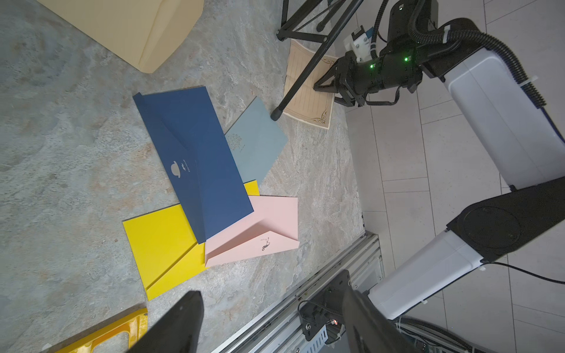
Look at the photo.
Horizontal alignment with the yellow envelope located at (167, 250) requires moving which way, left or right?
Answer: left
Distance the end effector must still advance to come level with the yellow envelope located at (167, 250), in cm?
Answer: 15.6 centimetres
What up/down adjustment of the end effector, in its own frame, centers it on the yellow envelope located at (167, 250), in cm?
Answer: down: 12.3 centimetres
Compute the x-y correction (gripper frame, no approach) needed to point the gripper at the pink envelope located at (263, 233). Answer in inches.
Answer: left: 0.8 inches; down: 5.9 inches
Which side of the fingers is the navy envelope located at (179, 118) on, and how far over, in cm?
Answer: left: 14.8 centimetres
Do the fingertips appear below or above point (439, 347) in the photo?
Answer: above
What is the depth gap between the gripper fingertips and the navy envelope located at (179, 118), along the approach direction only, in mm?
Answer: 256 millimetres
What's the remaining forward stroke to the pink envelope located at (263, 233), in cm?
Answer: 22.5 centimetres
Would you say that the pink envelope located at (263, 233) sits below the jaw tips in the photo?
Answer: no
